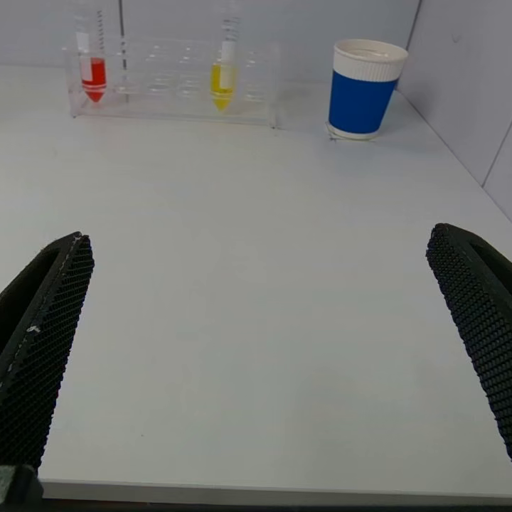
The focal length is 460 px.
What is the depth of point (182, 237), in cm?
35.7
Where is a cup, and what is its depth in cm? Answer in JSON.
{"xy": [368, 65], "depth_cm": 46.1}
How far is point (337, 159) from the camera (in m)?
0.48
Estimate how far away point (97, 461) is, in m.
0.21
